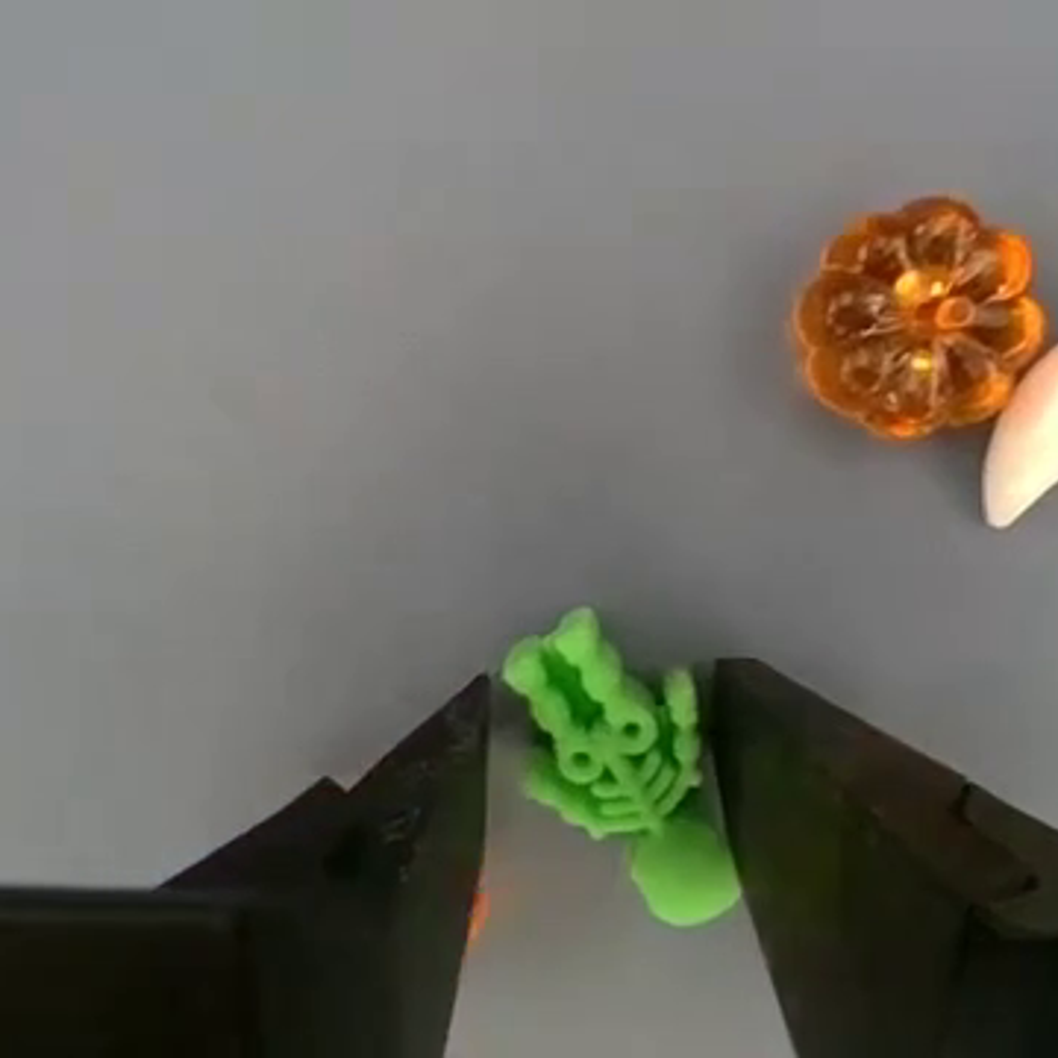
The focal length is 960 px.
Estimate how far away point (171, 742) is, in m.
0.115
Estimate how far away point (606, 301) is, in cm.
10.5
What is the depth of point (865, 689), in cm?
11.1
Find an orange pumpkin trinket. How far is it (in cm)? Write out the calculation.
Position in the image: (918, 321)
Edge pixels: (861, 422), (979, 219)
Size in pixels = sqrt((979 - 861)^2 + (422 - 219)^2) = 235 px
Real size: about 2.3 cm
Distance from the camera = focal length * real size / size in pixels = 960 * 2.3 / 235 = 9.4 cm
